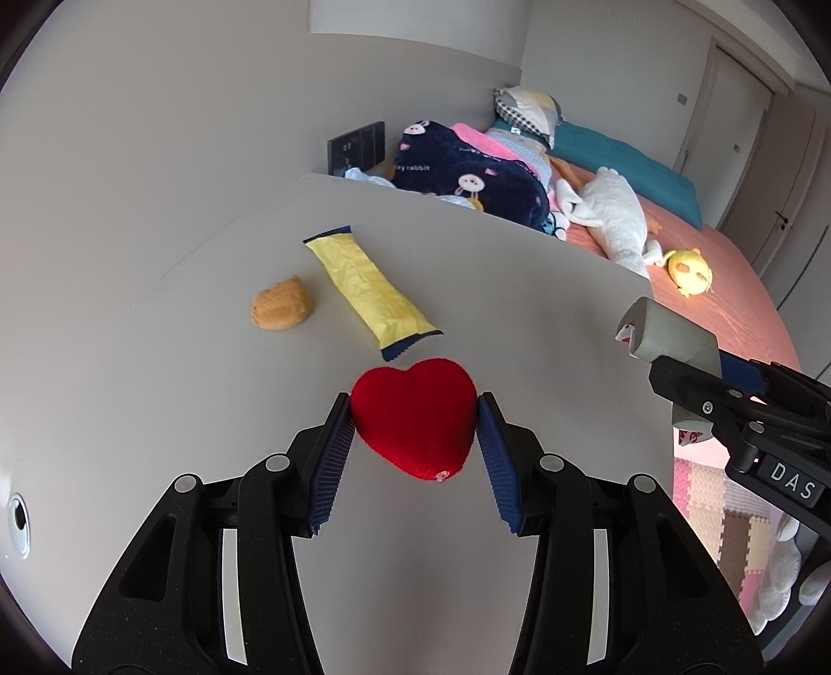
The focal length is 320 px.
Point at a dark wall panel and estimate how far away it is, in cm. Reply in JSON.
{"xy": [356, 147], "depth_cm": 48.3}
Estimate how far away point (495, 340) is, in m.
0.24
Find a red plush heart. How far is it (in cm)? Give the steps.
Position in the image: (416, 416)
Endpoints: (353, 419), (476, 419)
Size in the image = 476 - 353 = 123 px
Actual size: about 4.3 cm
Depth = focal length * actual size / size in the image = 320 * 4.3 / 123 = 11.2 cm
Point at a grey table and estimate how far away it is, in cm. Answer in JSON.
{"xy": [156, 395], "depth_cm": 17.5}
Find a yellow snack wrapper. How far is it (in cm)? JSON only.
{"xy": [369, 291], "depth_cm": 22.9}
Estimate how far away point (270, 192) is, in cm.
36.2
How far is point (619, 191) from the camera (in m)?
0.88
